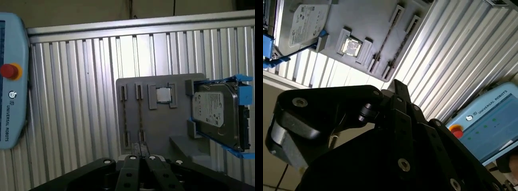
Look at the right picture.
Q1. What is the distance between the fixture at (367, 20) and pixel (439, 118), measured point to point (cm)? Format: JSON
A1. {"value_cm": 31.3}

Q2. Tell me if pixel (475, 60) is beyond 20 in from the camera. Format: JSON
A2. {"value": false}

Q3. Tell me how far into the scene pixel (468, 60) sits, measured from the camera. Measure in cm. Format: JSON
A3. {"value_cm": 36.0}

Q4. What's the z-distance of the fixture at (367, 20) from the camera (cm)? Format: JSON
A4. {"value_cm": 30.9}

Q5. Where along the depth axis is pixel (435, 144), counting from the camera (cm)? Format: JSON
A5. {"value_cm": 8.3}

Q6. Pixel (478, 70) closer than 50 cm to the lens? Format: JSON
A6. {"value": true}

